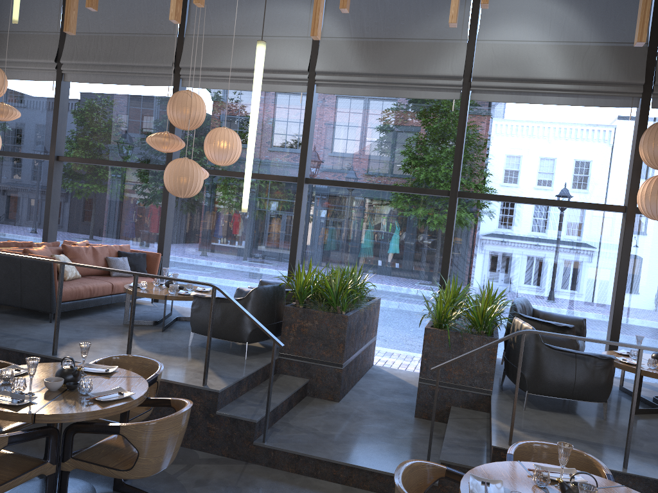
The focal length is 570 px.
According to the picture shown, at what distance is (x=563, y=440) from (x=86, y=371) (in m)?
3.58

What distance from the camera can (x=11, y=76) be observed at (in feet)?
30.0

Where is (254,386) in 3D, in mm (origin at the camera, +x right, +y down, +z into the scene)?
(-712, 1329, 5419)

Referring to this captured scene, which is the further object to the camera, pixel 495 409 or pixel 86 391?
pixel 495 409

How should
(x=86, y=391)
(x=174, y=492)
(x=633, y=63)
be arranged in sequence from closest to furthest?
(x=86, y=391) → (x=174, y=492) → (x=633, y=63)

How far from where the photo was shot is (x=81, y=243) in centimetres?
831

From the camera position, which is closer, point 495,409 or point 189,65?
point 495,409

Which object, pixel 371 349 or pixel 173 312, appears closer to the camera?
pixel 371 349

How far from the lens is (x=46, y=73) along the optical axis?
8969mm

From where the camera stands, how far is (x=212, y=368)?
208 inches

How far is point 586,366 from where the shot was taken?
492 cm

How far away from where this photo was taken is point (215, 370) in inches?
206

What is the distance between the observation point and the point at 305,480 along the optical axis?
440cm

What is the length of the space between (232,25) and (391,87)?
249cm

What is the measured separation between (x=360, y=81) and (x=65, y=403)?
558cm

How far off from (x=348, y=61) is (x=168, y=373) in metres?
4.74

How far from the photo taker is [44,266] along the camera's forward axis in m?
6.29

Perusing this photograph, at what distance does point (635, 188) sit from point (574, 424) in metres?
3.30

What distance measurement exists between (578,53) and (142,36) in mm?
6045

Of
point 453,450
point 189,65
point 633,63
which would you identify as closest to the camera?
point 453,450

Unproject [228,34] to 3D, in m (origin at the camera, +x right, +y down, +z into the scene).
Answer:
(-1.43, -3.01, 8.10)

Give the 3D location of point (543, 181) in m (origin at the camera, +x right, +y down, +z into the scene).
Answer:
(8.73, -2.65, 23.14)

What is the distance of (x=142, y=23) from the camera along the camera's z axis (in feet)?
27.8
